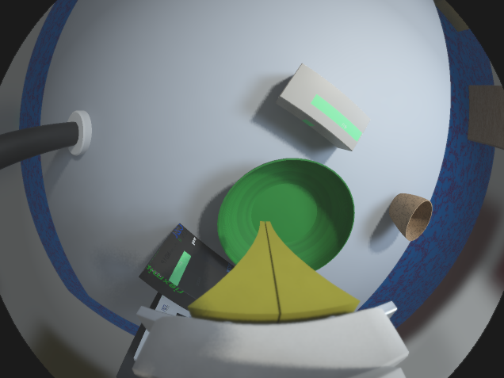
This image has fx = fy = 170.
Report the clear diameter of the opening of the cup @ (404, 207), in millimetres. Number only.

73

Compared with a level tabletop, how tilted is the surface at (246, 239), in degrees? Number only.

34

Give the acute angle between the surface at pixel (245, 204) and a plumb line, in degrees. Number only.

59

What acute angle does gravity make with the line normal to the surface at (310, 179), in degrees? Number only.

33

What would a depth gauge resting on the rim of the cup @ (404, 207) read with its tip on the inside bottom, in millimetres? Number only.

58

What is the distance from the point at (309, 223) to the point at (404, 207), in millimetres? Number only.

168

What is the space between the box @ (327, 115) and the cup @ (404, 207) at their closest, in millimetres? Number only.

149

